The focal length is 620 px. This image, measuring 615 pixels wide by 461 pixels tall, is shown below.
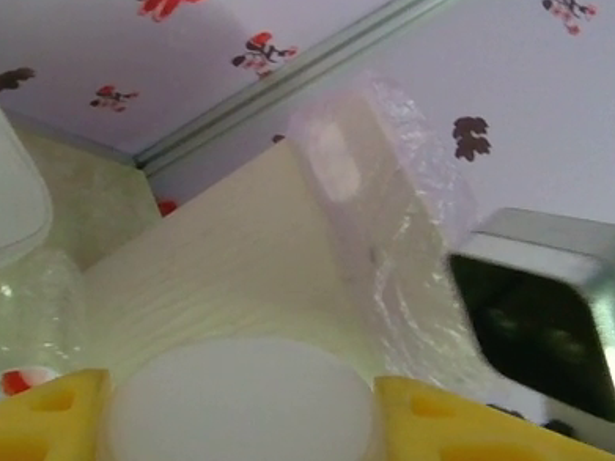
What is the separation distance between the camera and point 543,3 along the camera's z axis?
774mm

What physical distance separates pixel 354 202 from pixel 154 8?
0.30m

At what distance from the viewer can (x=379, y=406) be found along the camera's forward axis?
0.283ft

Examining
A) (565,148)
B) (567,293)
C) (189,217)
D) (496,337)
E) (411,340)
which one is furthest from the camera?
(565,148)

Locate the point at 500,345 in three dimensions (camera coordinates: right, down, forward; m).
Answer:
(0.050, 0.030, 0.173)

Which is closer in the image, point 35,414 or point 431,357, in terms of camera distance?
point 35,414

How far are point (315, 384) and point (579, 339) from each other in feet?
0.28

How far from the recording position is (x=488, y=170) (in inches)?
30.62

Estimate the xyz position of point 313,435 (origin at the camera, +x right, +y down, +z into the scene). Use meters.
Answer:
(0.001, 0.025, 0.080)

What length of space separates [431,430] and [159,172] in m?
0.82

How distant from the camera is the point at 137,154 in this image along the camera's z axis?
2.755 feet

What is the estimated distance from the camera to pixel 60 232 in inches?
21.93

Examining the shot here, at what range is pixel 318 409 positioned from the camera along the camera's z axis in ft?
0.28

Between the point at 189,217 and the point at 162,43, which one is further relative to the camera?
the point at 162,43

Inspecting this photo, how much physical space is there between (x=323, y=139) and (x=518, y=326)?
297 mm

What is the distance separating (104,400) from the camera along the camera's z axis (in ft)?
0.28

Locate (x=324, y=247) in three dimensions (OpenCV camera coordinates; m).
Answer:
(0.011, 0.011, 0.422)

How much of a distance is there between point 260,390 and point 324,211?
342mm

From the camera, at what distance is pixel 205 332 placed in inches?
17.84

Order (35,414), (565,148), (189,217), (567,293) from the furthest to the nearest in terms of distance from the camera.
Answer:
(565,148)
(189,217)
(567,293)
(35,414)

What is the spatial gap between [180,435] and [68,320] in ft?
1.46

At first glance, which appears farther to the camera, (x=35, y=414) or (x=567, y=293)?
(x=567, y=293)

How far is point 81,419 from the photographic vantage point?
0.08 m
